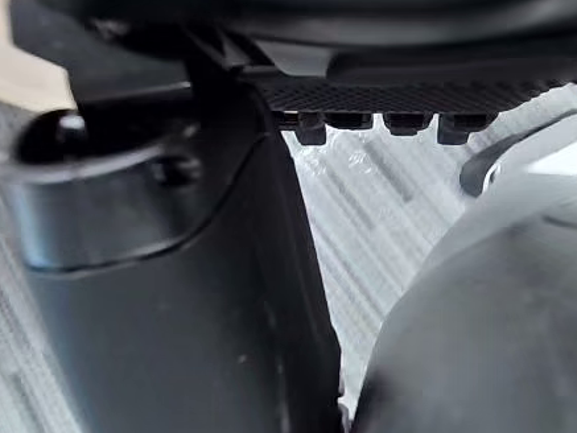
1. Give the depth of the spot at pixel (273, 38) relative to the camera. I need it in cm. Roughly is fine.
Roughly 5 centimeters from the viewpoint.
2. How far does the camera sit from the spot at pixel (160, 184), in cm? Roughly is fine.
Roughly 5 centimeters from the viewpoint.
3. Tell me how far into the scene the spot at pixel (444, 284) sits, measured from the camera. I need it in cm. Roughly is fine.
Close to 13 centimeters.
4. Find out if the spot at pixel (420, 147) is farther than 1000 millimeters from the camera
Nope
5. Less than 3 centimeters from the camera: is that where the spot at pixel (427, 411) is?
Nope
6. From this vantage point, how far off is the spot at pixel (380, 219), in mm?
Around 575 millimeters.
